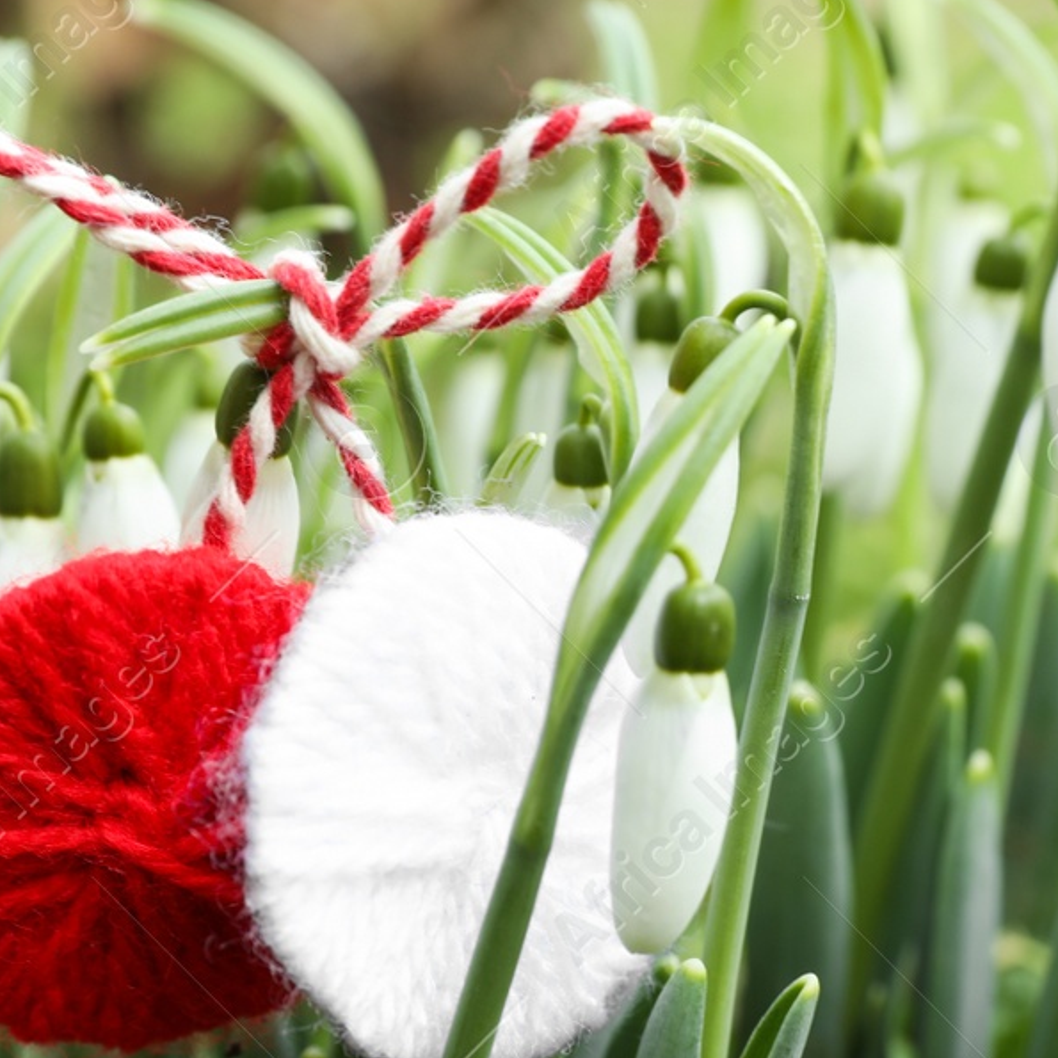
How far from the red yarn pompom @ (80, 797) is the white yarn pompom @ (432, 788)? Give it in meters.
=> Roughly 0.029 meters in a straight line.
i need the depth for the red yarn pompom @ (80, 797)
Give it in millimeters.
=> Depth: 241 millimeters.
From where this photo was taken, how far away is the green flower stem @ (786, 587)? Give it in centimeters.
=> About 24.1 centimeters.
